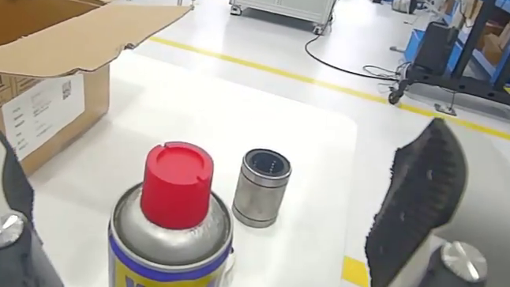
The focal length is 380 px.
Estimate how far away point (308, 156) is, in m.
0.523
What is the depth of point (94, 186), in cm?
42.3
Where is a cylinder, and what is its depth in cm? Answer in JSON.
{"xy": [273, 173], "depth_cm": 37.6}
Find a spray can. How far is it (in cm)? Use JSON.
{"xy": [171, 228], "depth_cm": 18.0}
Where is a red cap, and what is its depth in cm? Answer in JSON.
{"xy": [178, 170], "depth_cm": 17.7}
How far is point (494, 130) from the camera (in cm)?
219.4
